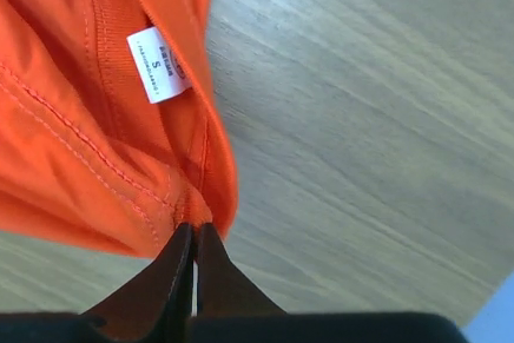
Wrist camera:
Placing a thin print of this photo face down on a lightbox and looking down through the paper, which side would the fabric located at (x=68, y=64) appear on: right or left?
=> right
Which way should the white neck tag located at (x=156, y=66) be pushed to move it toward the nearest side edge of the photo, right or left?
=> left
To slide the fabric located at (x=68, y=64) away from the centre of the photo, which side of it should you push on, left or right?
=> right
